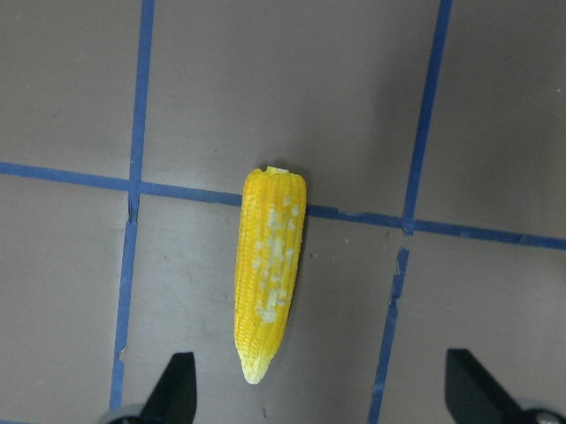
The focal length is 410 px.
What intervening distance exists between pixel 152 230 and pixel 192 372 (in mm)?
235

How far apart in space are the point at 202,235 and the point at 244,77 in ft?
0.455

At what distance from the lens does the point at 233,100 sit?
341 mm

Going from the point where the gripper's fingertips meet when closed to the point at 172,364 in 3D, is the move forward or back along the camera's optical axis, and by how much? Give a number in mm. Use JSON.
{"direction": "back", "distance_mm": 24}

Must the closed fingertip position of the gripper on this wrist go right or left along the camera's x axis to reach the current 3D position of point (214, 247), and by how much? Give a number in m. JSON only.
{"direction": "left", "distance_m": 0.075}

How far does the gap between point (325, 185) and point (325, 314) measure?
11.8 cm

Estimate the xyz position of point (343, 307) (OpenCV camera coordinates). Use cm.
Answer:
(5.3, 8.6, 37.2)

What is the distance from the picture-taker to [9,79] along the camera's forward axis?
33.4cm

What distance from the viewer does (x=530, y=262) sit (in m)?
0.369

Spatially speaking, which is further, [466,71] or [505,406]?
[466,71]

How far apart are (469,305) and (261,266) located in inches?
7.85

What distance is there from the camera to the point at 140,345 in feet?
1.224

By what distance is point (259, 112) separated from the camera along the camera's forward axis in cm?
34.3

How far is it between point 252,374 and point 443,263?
19.3 cm

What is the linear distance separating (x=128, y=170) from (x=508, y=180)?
1.075 feet

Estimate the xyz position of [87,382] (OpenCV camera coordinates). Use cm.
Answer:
(-18.2, 15.5, 37.7)

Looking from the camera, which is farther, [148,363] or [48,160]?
[148,363]

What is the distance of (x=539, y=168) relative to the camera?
1.168ft

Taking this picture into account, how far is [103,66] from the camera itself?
334mm

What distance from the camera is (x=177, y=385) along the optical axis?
12.3 centimetres

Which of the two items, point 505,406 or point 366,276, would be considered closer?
point 505,406

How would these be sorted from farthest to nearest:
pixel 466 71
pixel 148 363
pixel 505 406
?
pixel 148 363
pixel 466 71
pixel 505 406

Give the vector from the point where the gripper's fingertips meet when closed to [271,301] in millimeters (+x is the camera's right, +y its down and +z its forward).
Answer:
(-24, 12, 163)

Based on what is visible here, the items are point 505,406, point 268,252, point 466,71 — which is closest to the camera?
point 505,406

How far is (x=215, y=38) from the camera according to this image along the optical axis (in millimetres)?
333

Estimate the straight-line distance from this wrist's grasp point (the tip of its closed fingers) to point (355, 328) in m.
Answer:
0.226

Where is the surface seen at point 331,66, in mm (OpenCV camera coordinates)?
(38, -121, 339)
